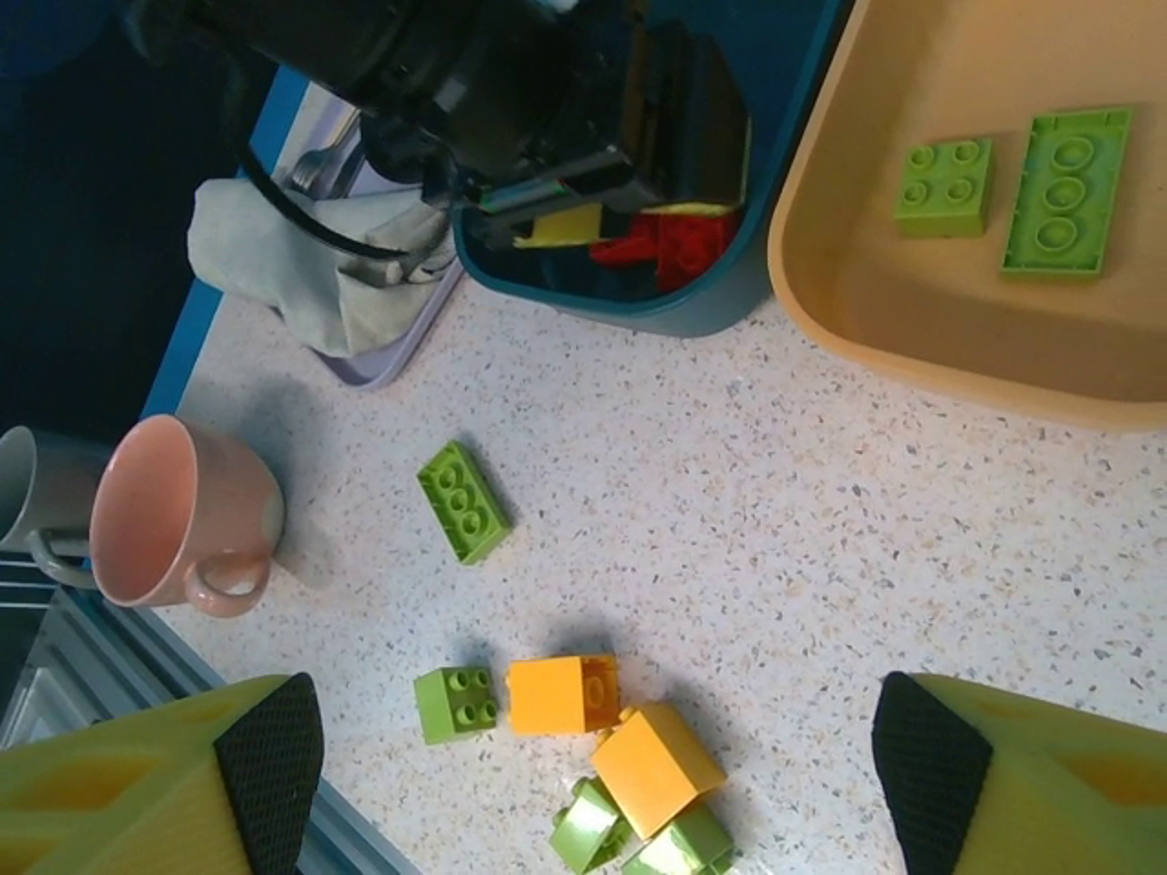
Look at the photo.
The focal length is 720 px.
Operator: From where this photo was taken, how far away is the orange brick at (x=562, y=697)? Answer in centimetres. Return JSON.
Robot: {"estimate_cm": 30}
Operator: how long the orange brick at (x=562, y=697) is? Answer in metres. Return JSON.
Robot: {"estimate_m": 0.05}
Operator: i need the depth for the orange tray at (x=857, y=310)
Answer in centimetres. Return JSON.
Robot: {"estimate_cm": 30}
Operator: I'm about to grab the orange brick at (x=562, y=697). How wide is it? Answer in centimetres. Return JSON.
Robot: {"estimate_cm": 3}
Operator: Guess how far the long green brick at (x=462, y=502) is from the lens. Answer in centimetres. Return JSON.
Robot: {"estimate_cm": 39}
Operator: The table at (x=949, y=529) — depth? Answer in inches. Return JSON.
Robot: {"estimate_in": 11}
